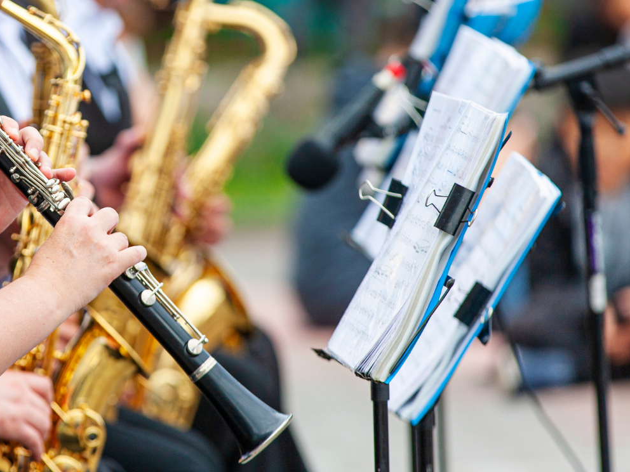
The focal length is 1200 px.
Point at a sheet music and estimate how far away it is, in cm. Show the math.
Pixel: (414, 231)
Endpoints: (355, 369), (473, 103)
Span in the image = sqrt((473 - 355)**2 + (369 - 103)**2) = 291 px
Actual span ~ 25.9 cm
Depth = focal length * actual span / span in the image = 1200 * 25.9 / 291 = 106.8 cm
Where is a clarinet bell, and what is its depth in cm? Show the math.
Pixel: (242, 412)
Endpoints: (206, 373), (270, 442)
Span in the image = sqrt((270 - 206)**2 + (442 - 373)**2) = 94 px
Actual span ~ 8.8 cm
Depth = focal length * actual span / span in the image = 1200 * 8.8 / 94 = 112.3 cm
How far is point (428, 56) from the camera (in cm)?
154.2
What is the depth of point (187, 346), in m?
1.102
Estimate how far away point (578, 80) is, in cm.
146.6
